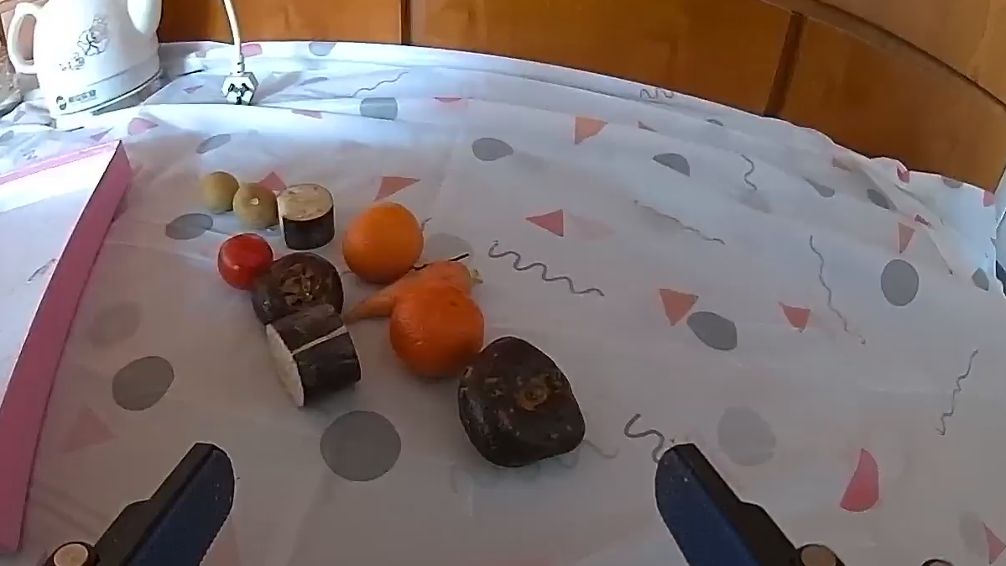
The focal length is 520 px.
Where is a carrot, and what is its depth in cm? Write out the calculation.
Location: (368, 308)
Edges: (351, 306), (473, 270)
Size in pixels = sqrt((473 - 351)**2 + (306 - 270)**2) = 127 px
Physical size ~ 5.9 cm
Distance = focal length * physical size / size in pixels = 520 * 5.9 / 127 = 24.2 cm
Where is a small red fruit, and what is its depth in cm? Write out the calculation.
Location: (242, 255)
Edges: (224, 280), (261, 236)
Size in pixels = sqrt((261 - 224)**2 + (280 - 236)**2) = 57 px
Physical size ~ 2.8 cm
Distance = focal length * physical size / size in pixels = 520 * 2.8 / 57 = 25.5 cm
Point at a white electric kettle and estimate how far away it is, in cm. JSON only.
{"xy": [93, 58], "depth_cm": 39.5}
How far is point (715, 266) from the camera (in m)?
0.282
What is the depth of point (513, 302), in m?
0.252
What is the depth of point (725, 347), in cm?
23.2
